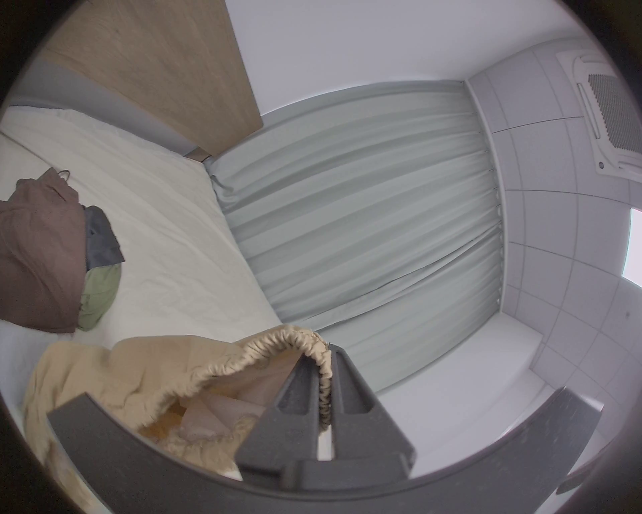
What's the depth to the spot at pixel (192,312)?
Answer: 47.6 centimeters
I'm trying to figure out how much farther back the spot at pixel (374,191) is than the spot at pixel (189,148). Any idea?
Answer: 37.1 centimeters
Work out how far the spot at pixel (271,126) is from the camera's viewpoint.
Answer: 92.3 centimeters
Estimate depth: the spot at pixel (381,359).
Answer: 153.2 centimeters
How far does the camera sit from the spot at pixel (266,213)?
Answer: 114.4 centimeters
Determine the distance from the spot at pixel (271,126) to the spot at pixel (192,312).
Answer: 111.5 centimeters
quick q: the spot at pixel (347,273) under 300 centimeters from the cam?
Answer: Yes
